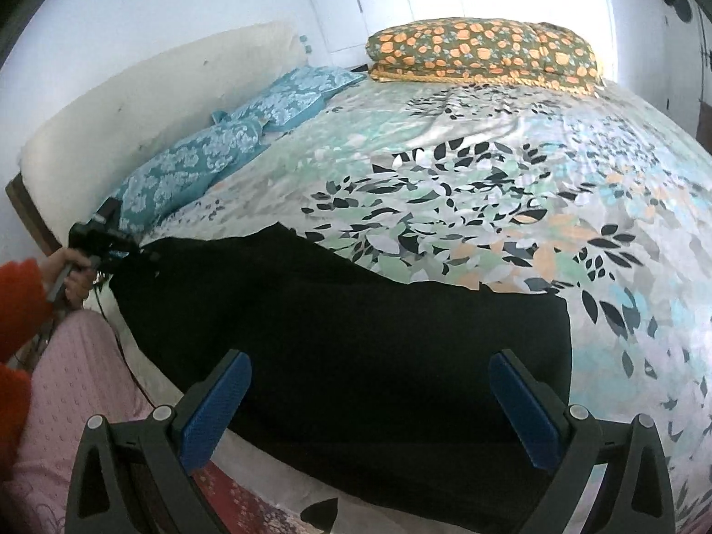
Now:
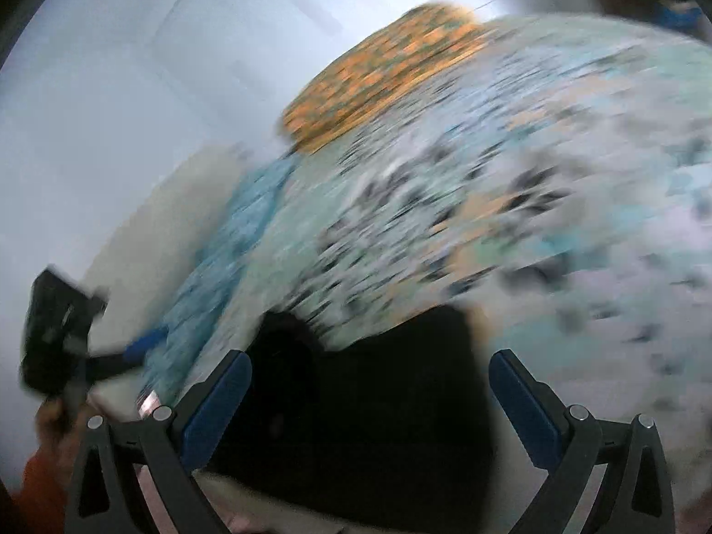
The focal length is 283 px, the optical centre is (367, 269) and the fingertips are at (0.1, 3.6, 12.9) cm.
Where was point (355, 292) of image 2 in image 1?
[412, 230]
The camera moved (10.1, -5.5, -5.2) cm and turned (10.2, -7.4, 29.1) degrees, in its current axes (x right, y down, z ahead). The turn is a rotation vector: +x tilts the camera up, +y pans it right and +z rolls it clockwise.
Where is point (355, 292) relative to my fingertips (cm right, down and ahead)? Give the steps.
Match in image 1: (412, 230)
Lens distortion: small
Without the rotation = (412, 230) rotated by (-10.2, 7.4, -29.1) degrees = (435, 252)
Disparity in x = 435 - 355 = 80 px
Pixels from centre = 435 - 367 = 68 px
Depth = (focal length · move right - pixels from centre · move ahead) / disparity = (283 · 10.1 - 68 · (-5.2)) / 80 = (2858.3 - (-353.6)) / 80 = 3211.9 / 80 = 40.1 cm
Right of the camera = (x - centre x) · depth / focal length = (355 - 367) · 40.1 / 283 = -1.7 cm
Down from the camera = (y - centre y) · depth / focal length = (292 - 269) · 40.1 / 283 = 3.3 cm
From the fingertips = (right, down, depth) - fingertips = (-1.7, 3.3, 40.1) - (0.1, 3.6, 12.9) = (-1.8, -0.3, 27.2) cm
Would closing now pinch that exact spot? no
